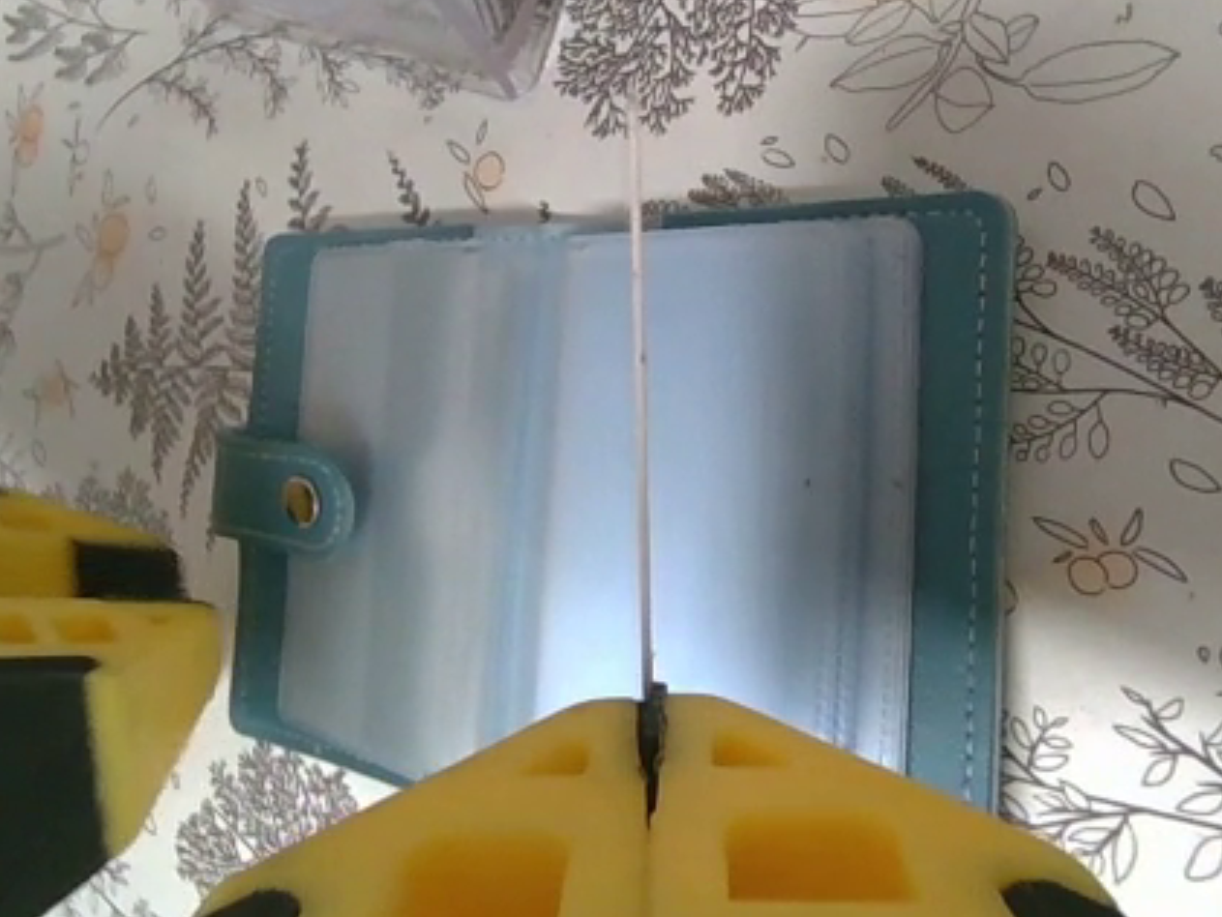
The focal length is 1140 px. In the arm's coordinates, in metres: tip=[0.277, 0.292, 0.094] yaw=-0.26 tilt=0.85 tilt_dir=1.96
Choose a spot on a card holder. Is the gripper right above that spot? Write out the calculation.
Card holder: at (570, 503)
Where the gripper would land: (938, 676)
Gap right in the image: about -0.059 m
Gap up in the image: about 0.025 m
Image right, in the arm's axes = (cos(yaw), sin(yaw)) = (cos(-0.26), sin(-0.26)) = (0.966, -0.257)
Image up, in the arm's axes = (-sin(yaw), cos(yaw)) = (0.257, 0.966)
Move = gap right * image right + gap up * image up = -0.059 * (0.966, -0.257) + 0.025 * (0.257, 0.966) = (-0.051, 0.039) m
Target = tip + move = (0.277, 0.292) + (-0.051, 0.039) = (0.226, 0.331) m
Distance to move = sqrt((-0.051)^2 + 0.039^2) = 0.064 m
Lined up (within 0.02 m)? 0.064 >= 0.02, so no
